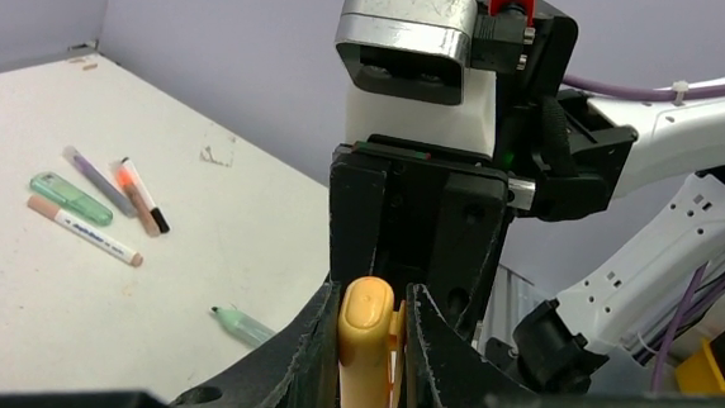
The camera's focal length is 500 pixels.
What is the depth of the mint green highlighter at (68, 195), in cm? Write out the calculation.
True span ~ 8.8 cm
Endpoints: (34, 176), (110, 220)
Span in the image = sqrt((110 - 34)**2 + (220 - 176)**2) = 88 px
Depth = focal length * true span / span in the image = 500 * 8.8 / 88 = 50.0 cm
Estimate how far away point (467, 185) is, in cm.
17.1
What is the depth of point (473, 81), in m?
0.17
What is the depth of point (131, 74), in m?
0.76
